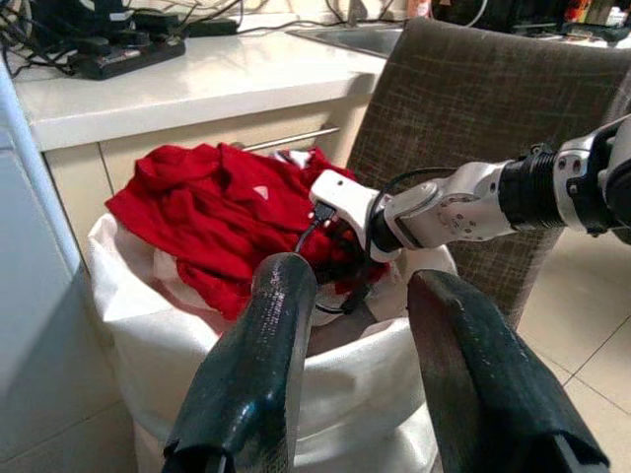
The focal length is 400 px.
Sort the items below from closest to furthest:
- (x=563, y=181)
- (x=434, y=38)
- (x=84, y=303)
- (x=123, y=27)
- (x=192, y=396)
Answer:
(x=192, y=396) < (x=563, y=181) < (x=84, y=303) < (x=434, y=38) < (x=123, y=27)

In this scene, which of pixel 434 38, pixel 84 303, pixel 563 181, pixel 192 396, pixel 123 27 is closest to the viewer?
pixel 192 396

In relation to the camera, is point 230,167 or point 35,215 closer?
point 35,215

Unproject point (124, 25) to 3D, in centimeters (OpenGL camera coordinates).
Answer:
(-38.2, 41.5, -78.8)

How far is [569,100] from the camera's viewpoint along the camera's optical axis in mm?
460

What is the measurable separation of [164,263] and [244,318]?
0.334 metres

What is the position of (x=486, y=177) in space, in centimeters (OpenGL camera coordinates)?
(12.4, 4.3, -29.7)

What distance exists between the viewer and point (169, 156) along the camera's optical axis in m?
0.418

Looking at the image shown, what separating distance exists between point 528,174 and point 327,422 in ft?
0.747

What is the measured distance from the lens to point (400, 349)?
294 mm

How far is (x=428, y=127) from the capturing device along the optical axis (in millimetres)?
599

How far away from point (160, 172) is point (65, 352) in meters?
0.188

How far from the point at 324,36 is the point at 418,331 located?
1186 mm

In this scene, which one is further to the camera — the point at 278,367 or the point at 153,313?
the point at 153,313

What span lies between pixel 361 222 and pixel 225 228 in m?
0.135

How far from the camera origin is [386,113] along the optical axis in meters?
0.652

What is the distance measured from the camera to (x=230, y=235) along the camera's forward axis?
1.305 ft

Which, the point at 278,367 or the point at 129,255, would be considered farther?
the point at 129,255

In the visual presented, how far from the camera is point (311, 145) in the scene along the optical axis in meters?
0.772

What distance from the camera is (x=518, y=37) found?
1.686ft

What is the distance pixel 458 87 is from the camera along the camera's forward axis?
563mm

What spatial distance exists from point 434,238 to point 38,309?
333mm

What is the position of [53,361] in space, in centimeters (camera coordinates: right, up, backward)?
(-23.9, -11.4, -36.1)
